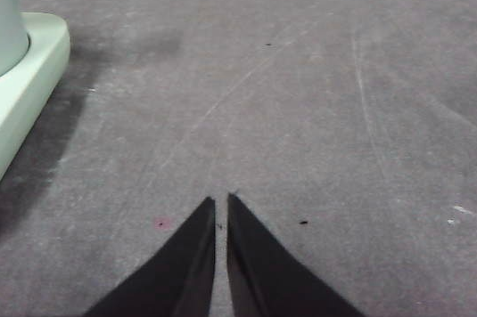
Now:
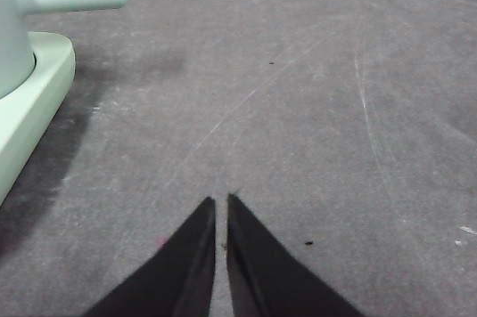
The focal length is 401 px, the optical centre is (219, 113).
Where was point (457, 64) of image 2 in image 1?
[455, 45]
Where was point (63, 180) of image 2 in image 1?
[60, 161]
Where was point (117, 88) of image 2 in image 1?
[112, 70]
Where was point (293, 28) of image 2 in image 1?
[291, 8]
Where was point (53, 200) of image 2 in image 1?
[49, 181]
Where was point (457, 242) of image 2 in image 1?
[450, 221]
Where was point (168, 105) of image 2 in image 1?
[165, 87]
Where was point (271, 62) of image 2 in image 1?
[268, 43]
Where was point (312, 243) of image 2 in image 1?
[306, 222]
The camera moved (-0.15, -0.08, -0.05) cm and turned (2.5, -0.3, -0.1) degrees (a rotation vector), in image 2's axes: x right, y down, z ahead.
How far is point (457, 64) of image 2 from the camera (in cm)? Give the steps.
Same point in image 1: (455, 45)
Lens distortion: small
Corrected for the turn = (455, 45) rotated by (-2.5, 0.3, 0.1) degrees = (456, 63)
Shift in x = 456 − 457 = -1 px, too small to triangulate
Depth by eye ≈ 44.6 cm
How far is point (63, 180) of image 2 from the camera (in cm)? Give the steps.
Same point in image 1: (60, 161)
Lens distortion: small
Corrected for the turn = (60, 161) rotated by (-2.5, 0.3, 0.1) degrees = (61, 178)
Shift in x = 61 − 63 = -2 px, too small to triangulate
Depth by eye ≈ 29.8 cm
